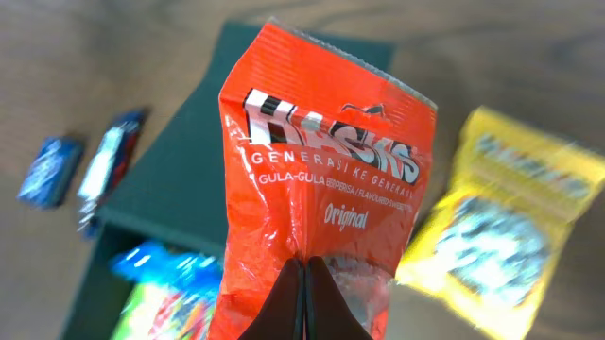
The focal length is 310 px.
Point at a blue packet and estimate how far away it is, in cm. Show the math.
Position in the image: (53, 166)
Opposite edges: (36, 206), (65, 137)
Span in the image = √((65 - 36)² + (206 - 137)²) = 75 px
Physical span ≈ 8.0 cm
Depth = focal length · physical span / span in the image = 310 · 8.0 / 75 = 33.1 cm
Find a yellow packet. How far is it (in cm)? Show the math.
Position in the image: (479, 259)
Opposite edges: (458, 314), (544, 133)
Span in the image = √((544 - 458)² + (314 - 133)²) = 200 px
Physical span ≈ 17.0 cm
Depth = focal length · physical span / span in the image = 310 · 17.0 / 200 = 26.4 cm
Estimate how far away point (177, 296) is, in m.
0.29
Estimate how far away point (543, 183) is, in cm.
24.7
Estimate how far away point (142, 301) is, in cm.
29.4
